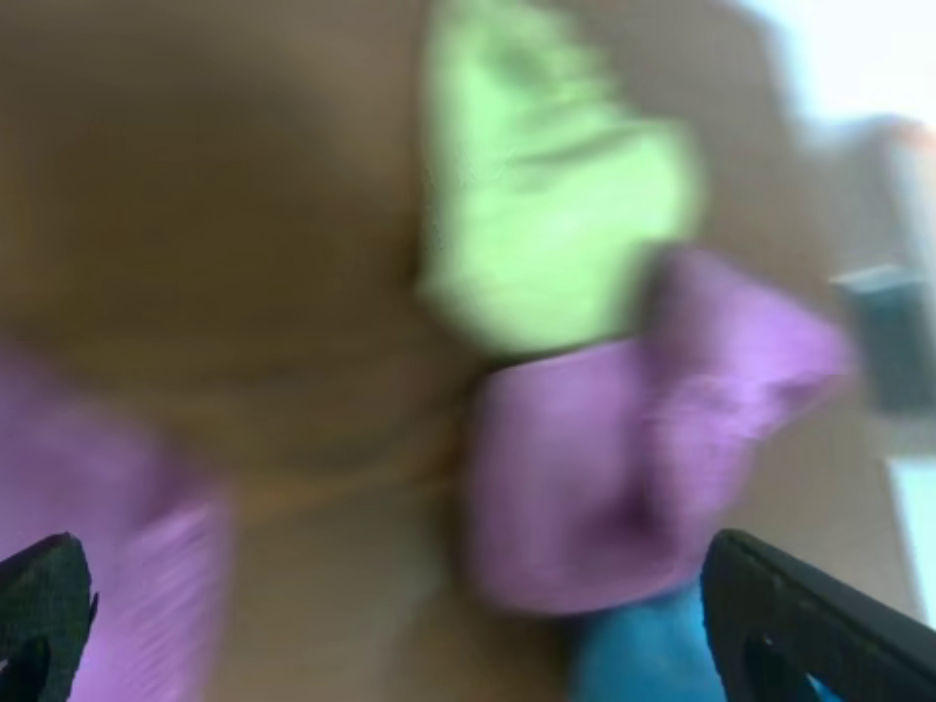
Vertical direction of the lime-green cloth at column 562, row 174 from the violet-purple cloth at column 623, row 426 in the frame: up
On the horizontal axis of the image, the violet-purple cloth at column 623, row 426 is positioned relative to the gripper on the right.
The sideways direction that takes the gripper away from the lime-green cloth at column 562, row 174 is left.
